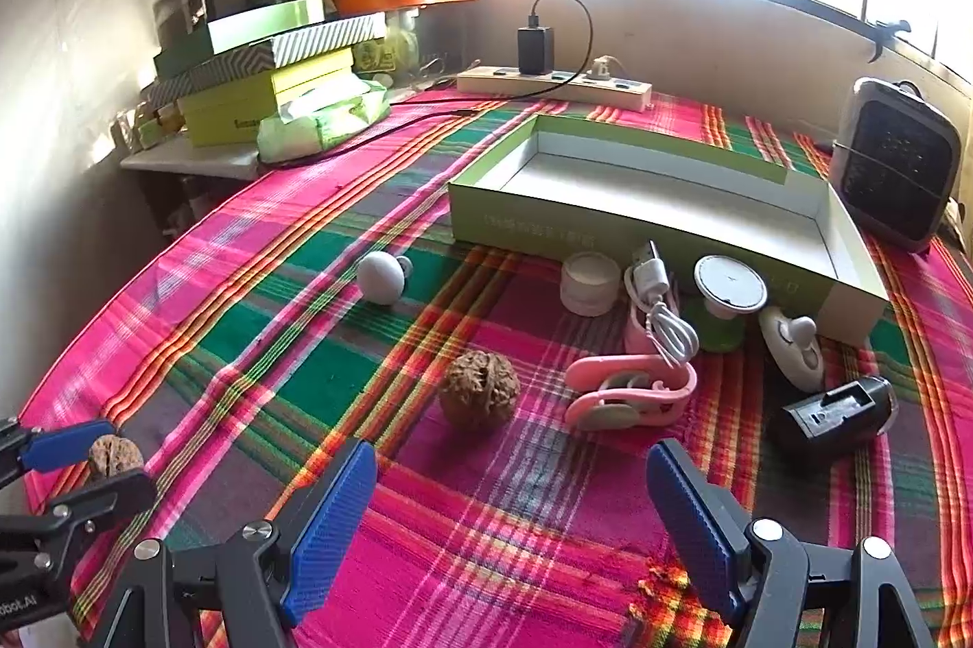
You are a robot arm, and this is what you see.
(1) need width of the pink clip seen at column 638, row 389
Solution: Around 26 mm across.
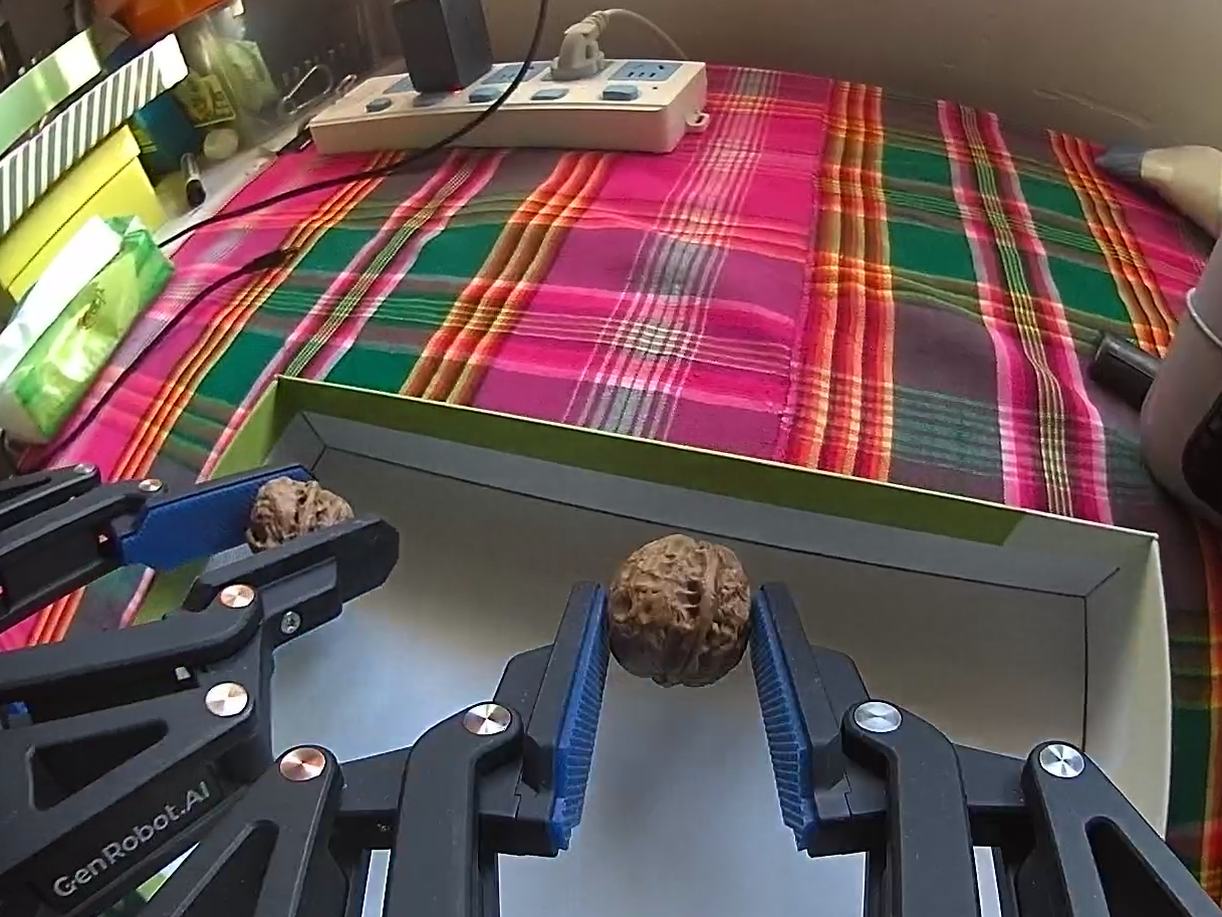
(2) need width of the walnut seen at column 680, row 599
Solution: Around 25 mm across.
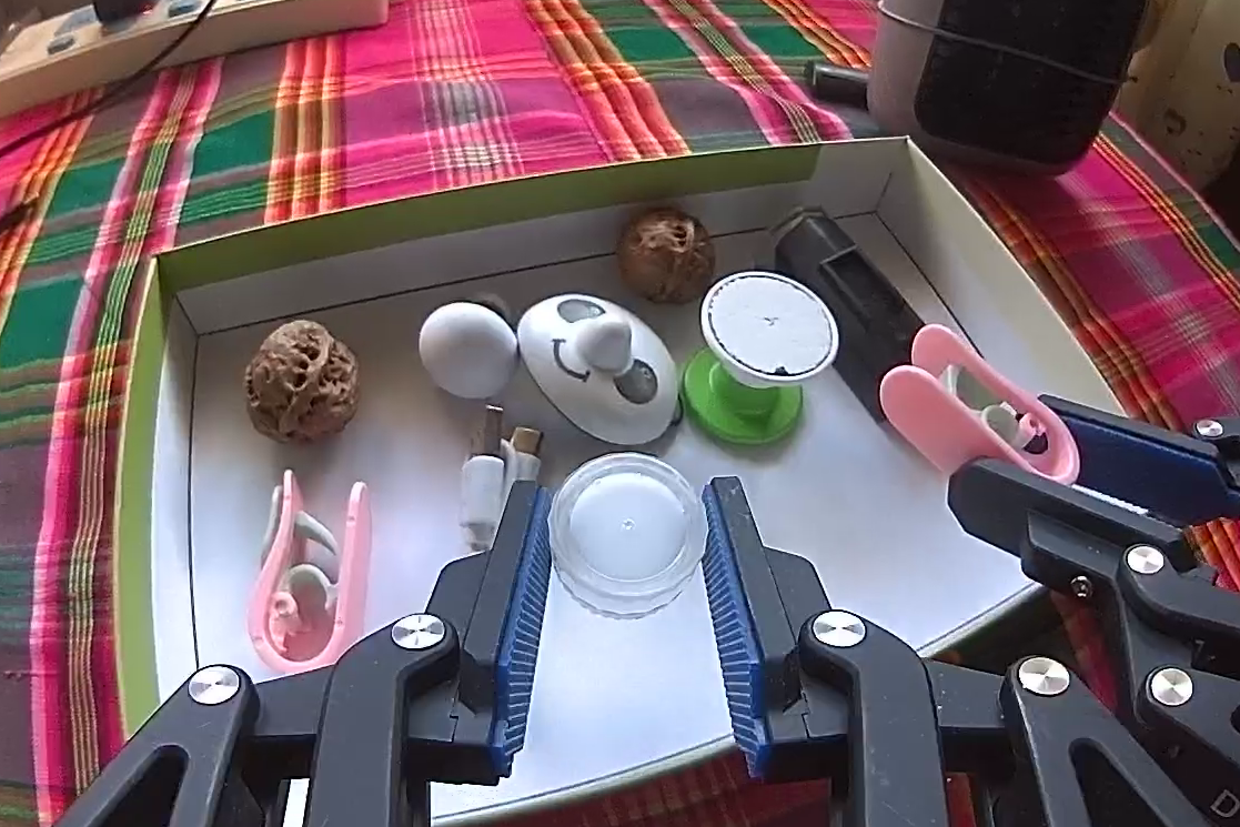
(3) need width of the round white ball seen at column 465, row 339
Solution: Around 24 mm across.
